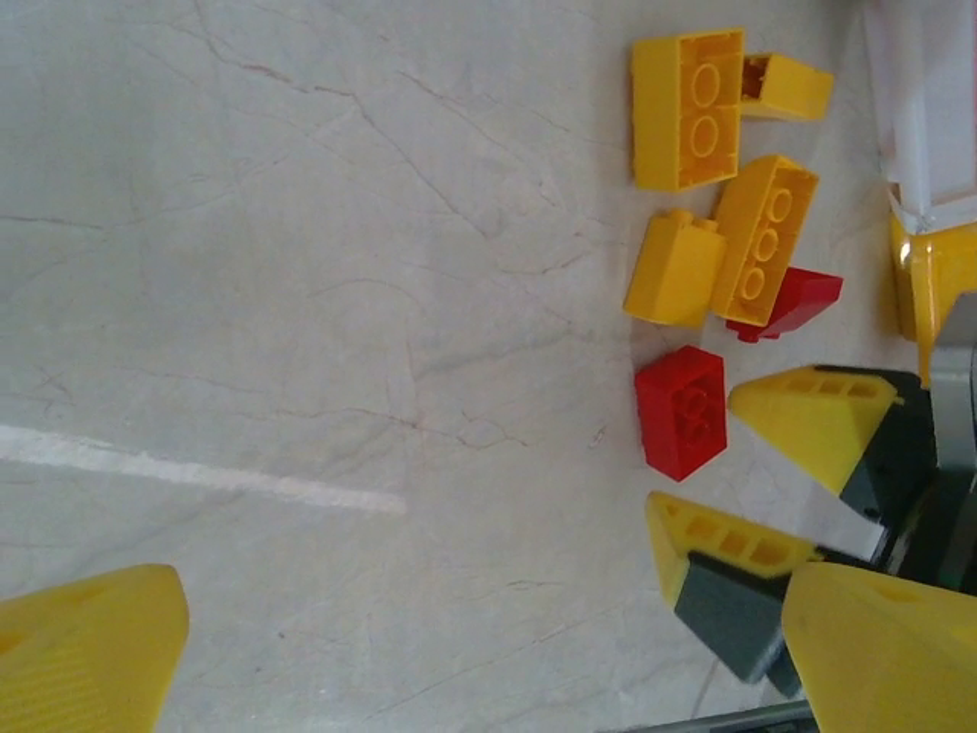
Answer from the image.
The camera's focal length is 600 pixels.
- Of the gripper's right or left sides in the wrist camera view, which one has the yellow-orange lego brick at pixel (765,202)?
= right
- If you index the photo as a matrix with rows counted from the top, does the yellow lego at pixel (687,77) sit in a later row than the yellow-orange lego brick at pixel (765,202)?
= no
- If each half of the frame held a separate inventory, which half's inventory, right or left, would contain the yellow-orange lego brick at pixel (765,202)?
= right
